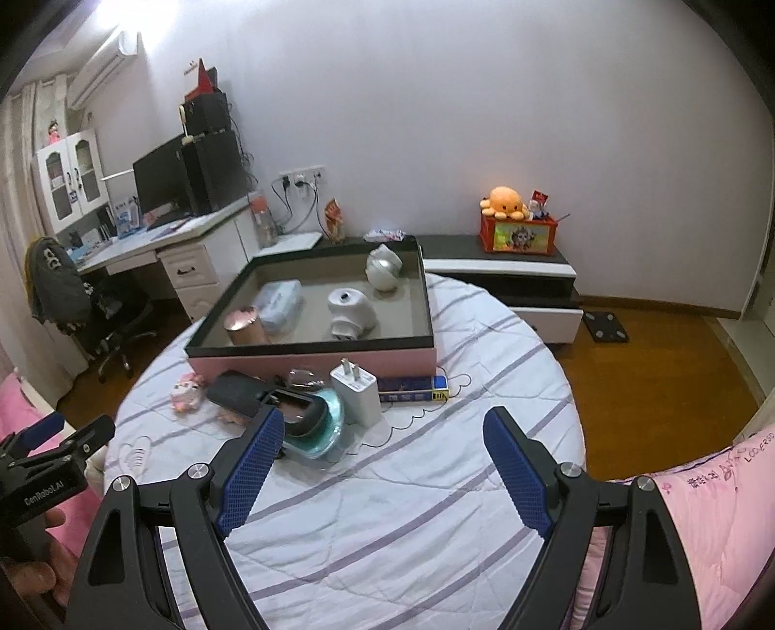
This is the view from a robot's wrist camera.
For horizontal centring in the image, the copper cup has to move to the right.
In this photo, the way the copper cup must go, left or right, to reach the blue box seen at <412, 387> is right.
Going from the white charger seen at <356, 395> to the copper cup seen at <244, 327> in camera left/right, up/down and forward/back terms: 13.5cm left, 5.7cm up and 7.3cm forward.
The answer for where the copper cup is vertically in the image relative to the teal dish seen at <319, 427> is up.
